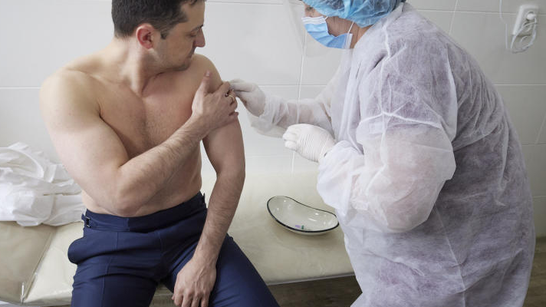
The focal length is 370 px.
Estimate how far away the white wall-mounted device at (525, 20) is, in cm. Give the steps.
Opposite edges: (531, 3), (521, 36)
Real span ≈ 17.3 cm
Span in pixels = √((531 − 521)² + (36 − 3)²) = 34 px
Depth = focal length × real span ÷ span in pixels = 370 × 17.3 ÷ 34 = 188.3 cm
